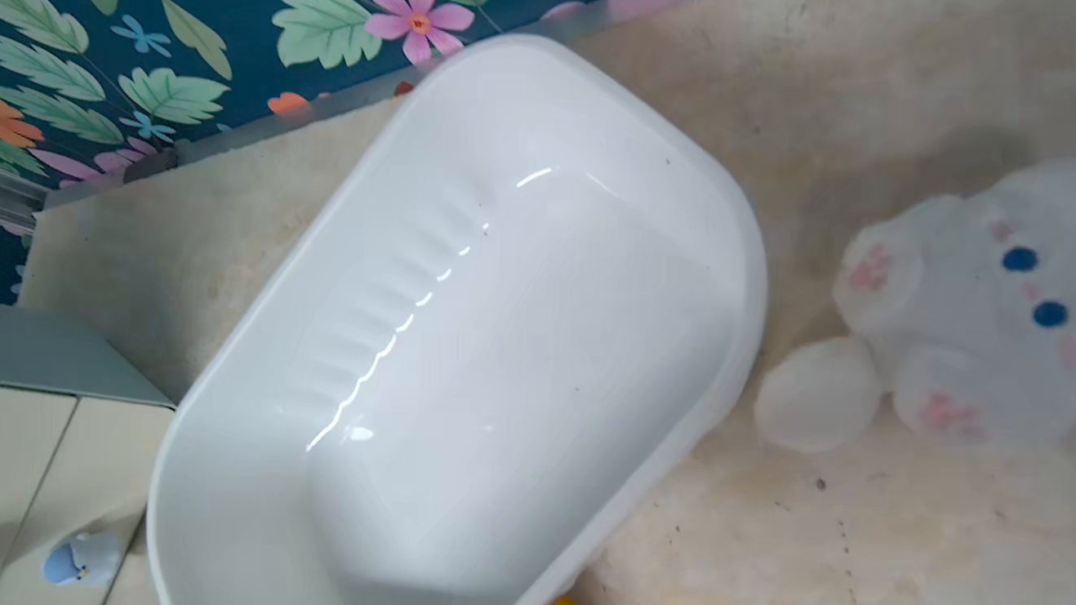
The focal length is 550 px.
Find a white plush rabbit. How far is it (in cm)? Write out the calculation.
Position in the image: (994, 313)
Opposite edges: (930, 198), (1008, 444)
Size in pixels = √((1008 − 930)² + (444 − 198)²) = 258 px
Physical size ≈ 6.8 cm
Depth = focal length × physical size / size in pixels = 550 × 6.8 / 258 = 14.5 cm
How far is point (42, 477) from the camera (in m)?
0.28
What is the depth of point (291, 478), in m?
0.26
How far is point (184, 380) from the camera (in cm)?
34.2
